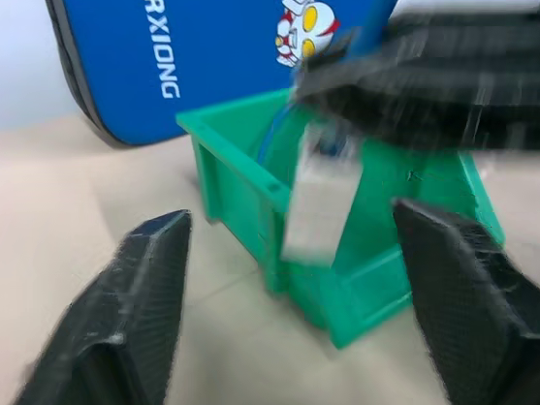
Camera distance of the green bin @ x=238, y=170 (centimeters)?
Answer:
19.1 cm
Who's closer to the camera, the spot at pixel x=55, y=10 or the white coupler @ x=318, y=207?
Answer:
The white coupler @ x=318, y=207
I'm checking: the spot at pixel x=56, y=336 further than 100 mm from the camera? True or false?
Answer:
False
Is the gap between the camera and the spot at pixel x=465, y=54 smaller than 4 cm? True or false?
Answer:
False
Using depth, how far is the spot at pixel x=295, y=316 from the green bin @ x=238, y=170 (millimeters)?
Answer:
85 mm
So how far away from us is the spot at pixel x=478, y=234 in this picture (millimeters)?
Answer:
74 mm
